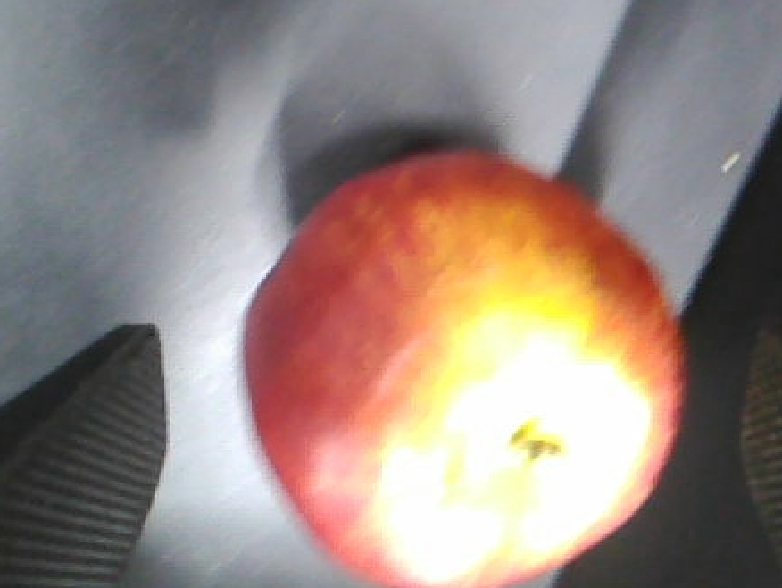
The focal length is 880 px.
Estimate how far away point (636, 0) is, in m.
0.20
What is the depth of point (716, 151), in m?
0.22
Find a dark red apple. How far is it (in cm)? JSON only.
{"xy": [466, 374], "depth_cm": 13.9}
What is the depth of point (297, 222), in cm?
20.4
